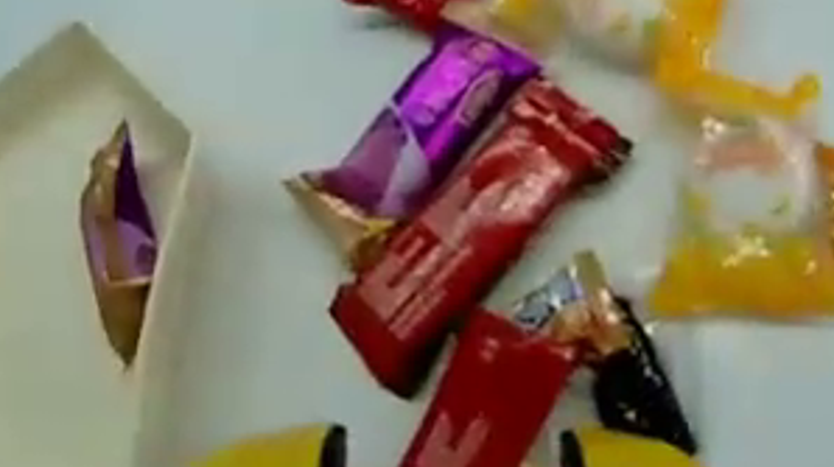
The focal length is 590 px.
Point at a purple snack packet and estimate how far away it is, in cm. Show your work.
Position in the image: (474, 71)
Edges: (350, 203), (501, 42)
Size in the image = √((501 − 350)² + (203 − 42)²) = 221 px
Physical size ≈ 6.4 cm
Depth = focal length × physical size / size in the image = 590 × 6.4 / 221 = 17.1 cm
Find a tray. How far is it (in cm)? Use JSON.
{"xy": [37, 432], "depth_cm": 17.3}
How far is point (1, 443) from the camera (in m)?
0.175
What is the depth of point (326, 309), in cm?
16.8
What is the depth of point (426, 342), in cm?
14.8
